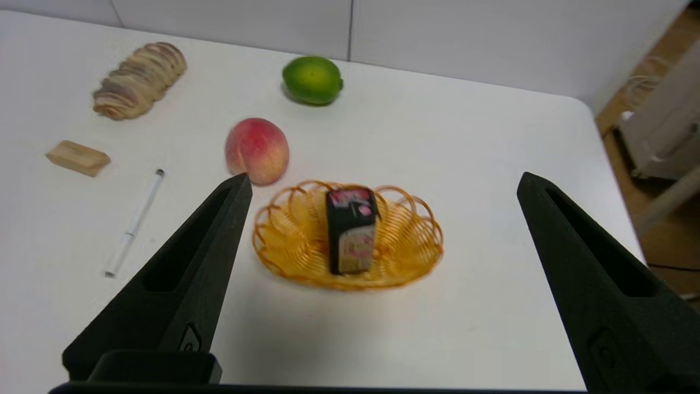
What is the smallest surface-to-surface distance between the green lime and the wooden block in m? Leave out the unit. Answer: 0.237
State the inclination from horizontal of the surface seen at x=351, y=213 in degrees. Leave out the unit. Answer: 5
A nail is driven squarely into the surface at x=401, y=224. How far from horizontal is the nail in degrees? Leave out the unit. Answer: 40
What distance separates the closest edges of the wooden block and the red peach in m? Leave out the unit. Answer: 0.157
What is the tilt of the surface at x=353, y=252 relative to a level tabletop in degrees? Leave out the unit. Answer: 78
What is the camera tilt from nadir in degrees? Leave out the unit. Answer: 36
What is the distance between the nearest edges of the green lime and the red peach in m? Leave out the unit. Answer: 0.106
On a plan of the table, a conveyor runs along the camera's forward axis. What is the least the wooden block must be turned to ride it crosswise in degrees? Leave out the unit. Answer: 19
